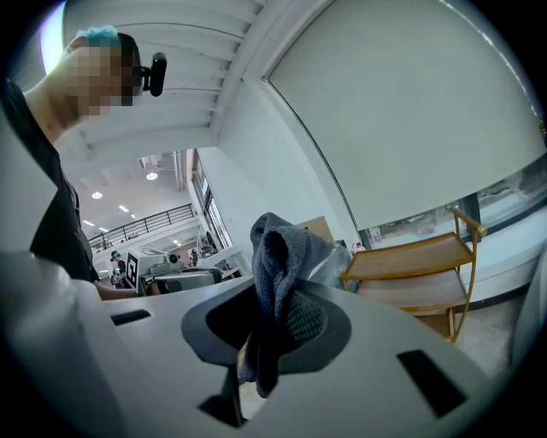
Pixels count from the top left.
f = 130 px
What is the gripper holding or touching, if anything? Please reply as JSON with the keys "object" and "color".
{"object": "cloth", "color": "dark blue-grey"}
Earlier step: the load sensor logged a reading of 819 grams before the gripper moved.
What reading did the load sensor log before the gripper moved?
819 grams
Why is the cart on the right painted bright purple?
The cart on the right isn't purple; it is a brown, wood-like colour.
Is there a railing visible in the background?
Yes, there is a dark railing along an upper level in the background.
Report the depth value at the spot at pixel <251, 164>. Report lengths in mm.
1442mm
